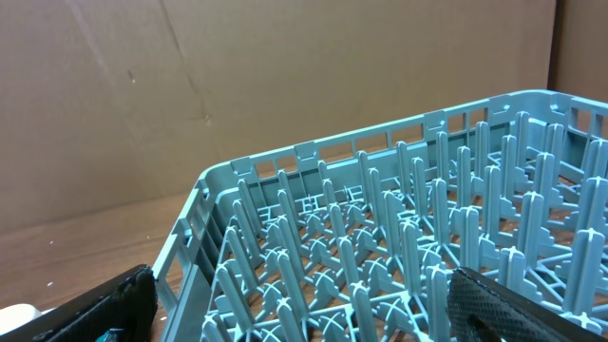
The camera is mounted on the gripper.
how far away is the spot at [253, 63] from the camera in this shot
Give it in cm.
54.5 centimeters
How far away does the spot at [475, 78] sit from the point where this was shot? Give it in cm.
56.9 centimeters
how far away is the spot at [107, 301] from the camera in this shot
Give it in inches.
2.8 inches
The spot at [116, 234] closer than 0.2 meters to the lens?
no
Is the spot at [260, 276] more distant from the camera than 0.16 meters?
yes
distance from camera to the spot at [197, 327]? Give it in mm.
284 millimeters
